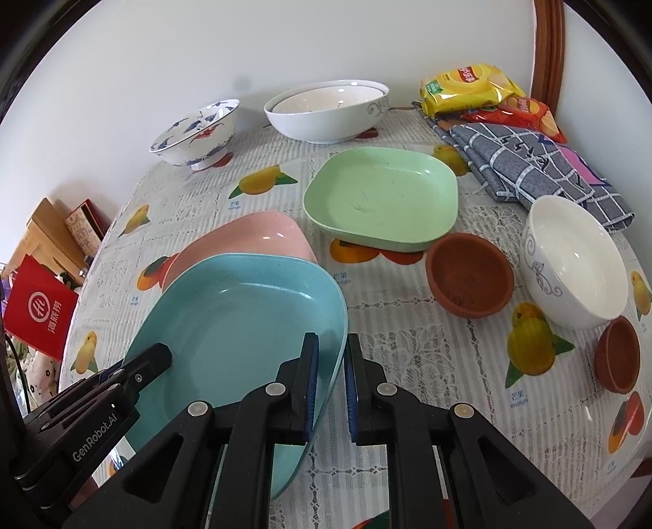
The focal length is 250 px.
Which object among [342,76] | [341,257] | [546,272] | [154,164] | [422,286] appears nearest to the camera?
[546,272]

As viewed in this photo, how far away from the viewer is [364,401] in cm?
7.4

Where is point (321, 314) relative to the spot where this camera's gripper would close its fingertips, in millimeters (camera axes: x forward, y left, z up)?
(9, 7, 16)

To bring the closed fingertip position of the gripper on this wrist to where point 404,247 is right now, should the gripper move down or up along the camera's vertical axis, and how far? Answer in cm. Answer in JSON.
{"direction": "up", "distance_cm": 6.0}

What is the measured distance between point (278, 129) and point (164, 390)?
353 mm

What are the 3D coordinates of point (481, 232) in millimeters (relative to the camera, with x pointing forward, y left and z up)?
(214, -148, 45)

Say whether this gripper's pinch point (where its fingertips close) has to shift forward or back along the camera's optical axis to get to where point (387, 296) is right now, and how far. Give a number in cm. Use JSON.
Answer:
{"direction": "forward", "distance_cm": 6.4}

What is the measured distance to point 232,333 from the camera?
0.486ft

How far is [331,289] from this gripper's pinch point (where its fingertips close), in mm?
30

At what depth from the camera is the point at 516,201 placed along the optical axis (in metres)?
0.22

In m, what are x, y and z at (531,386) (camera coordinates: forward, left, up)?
(0.130, -0.151, -0.083)

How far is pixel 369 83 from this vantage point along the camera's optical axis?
1.105ft

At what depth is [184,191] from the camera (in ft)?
1.11

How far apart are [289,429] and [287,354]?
74mm

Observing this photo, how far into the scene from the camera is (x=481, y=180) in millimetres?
243

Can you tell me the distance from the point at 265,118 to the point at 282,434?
542 mm

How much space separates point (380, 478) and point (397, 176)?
0.29m

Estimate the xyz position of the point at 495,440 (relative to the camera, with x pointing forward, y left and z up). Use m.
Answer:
(0.048, -0.046, -0.046)

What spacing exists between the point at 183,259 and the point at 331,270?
147 mm

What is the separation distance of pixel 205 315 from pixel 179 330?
0.02 meters

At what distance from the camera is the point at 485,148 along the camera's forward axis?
0.722ft

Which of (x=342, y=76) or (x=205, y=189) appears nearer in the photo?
(x=205, y=189)

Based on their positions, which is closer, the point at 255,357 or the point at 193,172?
the point at 255,357

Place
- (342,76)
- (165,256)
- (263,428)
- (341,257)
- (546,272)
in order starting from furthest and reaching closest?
(342,76) → (165,256) → (341,257) → (546,272) → (263,428)

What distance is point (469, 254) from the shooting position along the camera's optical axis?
17.7 centimetres

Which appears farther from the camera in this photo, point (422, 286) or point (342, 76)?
point (342, 76)

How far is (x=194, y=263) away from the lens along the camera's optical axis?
22.1 centimetres
